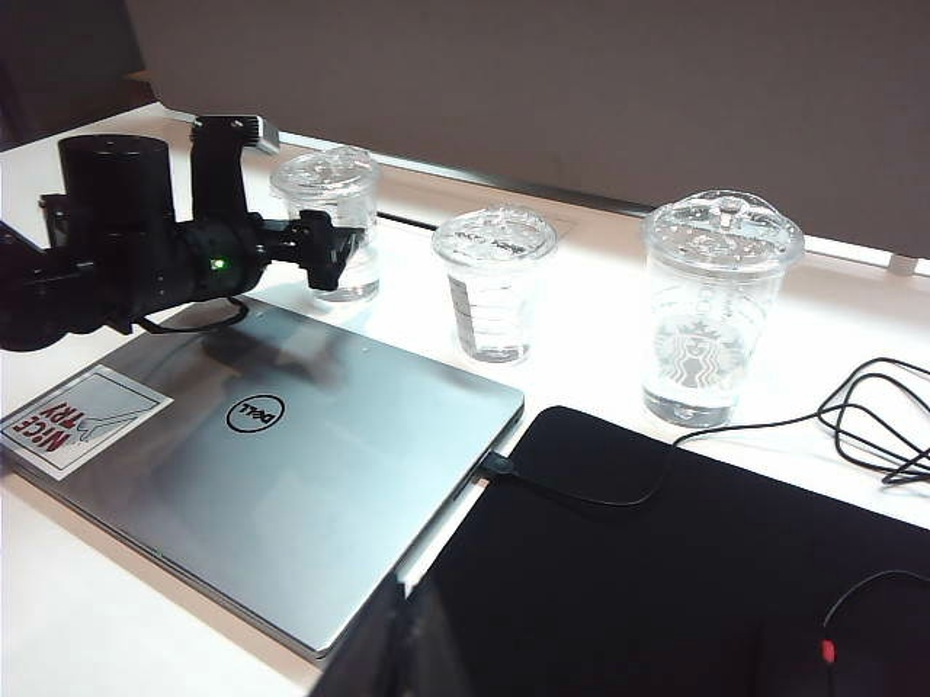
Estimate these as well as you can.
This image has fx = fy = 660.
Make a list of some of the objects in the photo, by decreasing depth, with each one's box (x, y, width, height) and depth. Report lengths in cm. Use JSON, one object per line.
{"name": "clear plastic cup", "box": [270, 147, 109, 155], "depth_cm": 55.9}
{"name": "clear plastic cup", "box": [432, 206, 126, 157], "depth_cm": 47.8}
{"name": "silver Dell laptop", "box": [0, 301, 523, 357], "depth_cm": 43.4}
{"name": "clear plastic cup", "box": [642, 190, 162, 238], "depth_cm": 38.8}
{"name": "black desk mat", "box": [318, 408, 612, 289], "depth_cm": 36.8}

